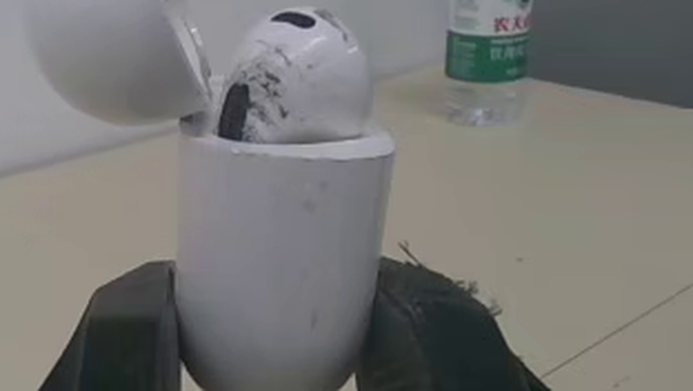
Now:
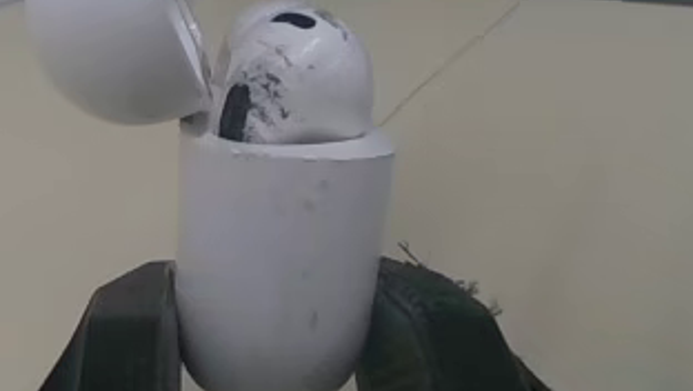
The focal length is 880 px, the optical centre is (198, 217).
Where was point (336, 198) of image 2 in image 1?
moved
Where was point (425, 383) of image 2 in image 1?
on the gripper
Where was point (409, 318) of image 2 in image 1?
on the gripper
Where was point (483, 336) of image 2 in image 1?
on the gripper
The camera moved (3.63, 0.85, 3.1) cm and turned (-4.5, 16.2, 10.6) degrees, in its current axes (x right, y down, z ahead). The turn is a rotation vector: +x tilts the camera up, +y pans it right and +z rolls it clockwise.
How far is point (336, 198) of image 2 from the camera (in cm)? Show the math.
Same point in image 1: it moved, so can't triangulate
Estimated depth ≈ 7.8 cm
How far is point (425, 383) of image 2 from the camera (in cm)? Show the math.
Same point in image 1: it moves with the camera, so can't triangulate
Estimated depth ≈ 7.1 cm
